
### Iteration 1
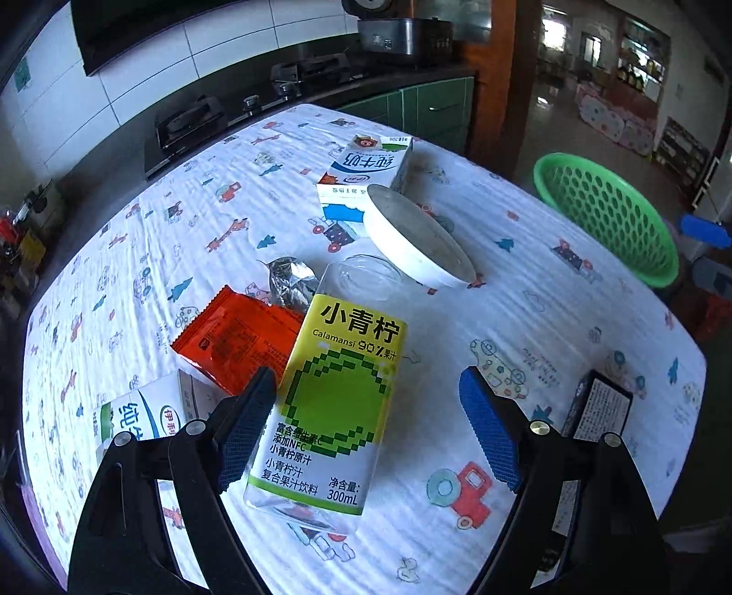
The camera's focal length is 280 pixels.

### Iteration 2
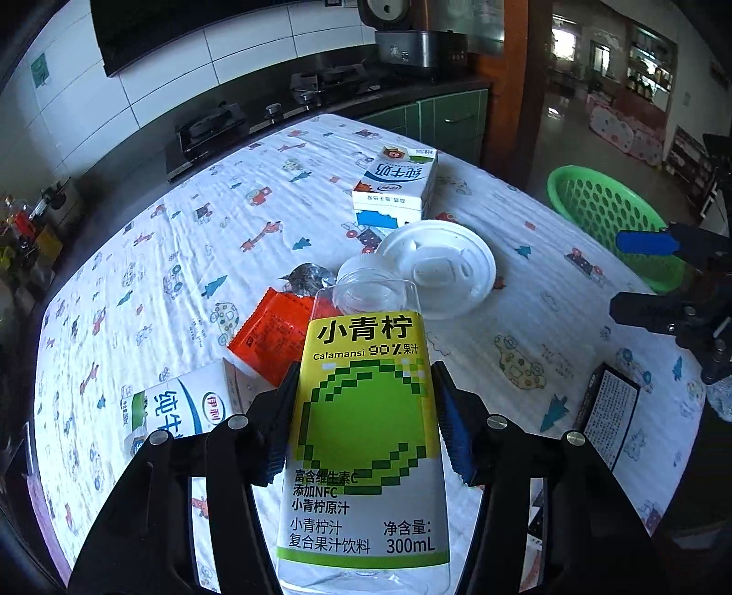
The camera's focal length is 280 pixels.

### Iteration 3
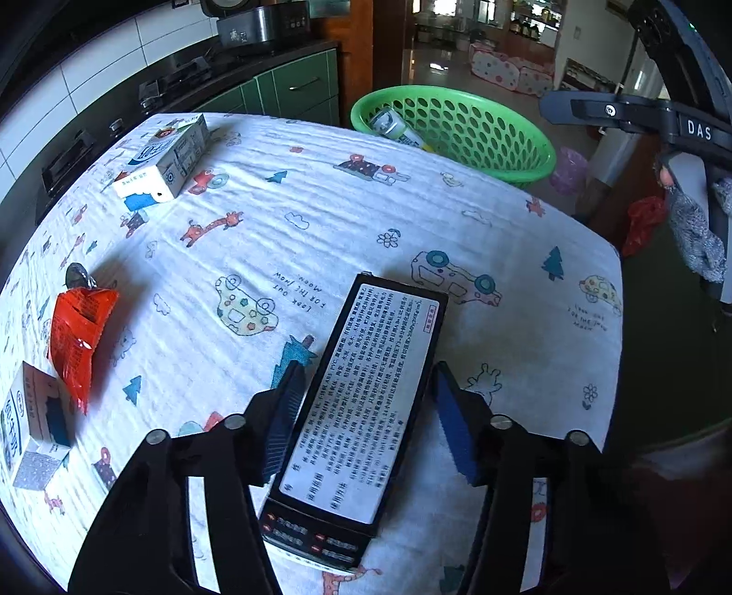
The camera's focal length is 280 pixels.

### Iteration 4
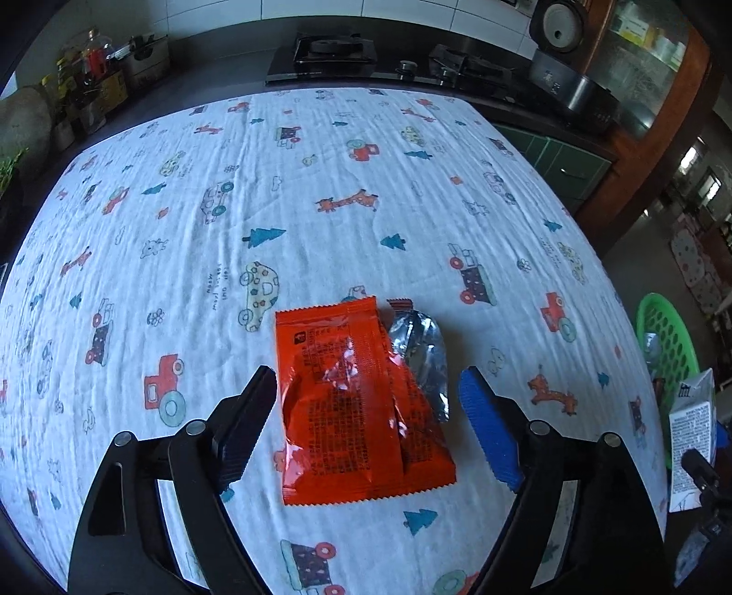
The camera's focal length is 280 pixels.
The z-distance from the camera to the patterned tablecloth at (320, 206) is 216 mm.
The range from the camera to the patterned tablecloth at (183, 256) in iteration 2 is 284 mm.
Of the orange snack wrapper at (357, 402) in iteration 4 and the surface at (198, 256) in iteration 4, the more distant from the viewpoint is the surface at (198, 256) in iteration 4.
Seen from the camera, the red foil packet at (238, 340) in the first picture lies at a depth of 163 mm.
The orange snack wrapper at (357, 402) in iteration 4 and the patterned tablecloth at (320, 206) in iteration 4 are 158 mm apart.
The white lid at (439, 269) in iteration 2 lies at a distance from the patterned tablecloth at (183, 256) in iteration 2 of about 287 mm.
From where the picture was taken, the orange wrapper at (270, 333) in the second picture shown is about 182 mm away.
